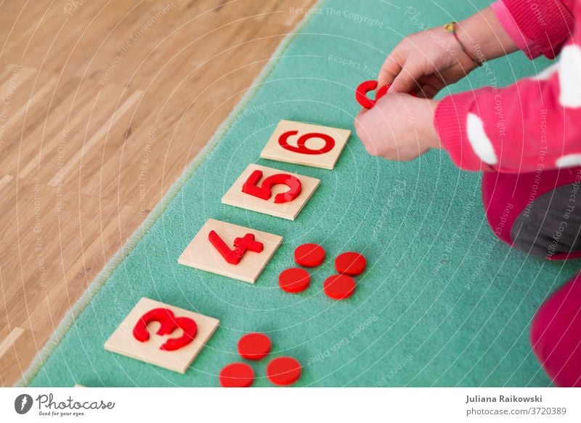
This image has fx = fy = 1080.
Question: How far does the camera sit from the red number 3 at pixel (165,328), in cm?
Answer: 91.4cm

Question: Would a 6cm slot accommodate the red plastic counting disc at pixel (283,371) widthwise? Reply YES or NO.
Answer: YES

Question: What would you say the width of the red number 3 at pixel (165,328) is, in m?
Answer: 0.034m

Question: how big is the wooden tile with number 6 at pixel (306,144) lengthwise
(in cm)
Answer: 7.9cm

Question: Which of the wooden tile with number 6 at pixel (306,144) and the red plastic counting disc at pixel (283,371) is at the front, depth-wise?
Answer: the red plastic counting disc

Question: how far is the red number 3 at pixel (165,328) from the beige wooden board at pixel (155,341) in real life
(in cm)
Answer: 1.4cm

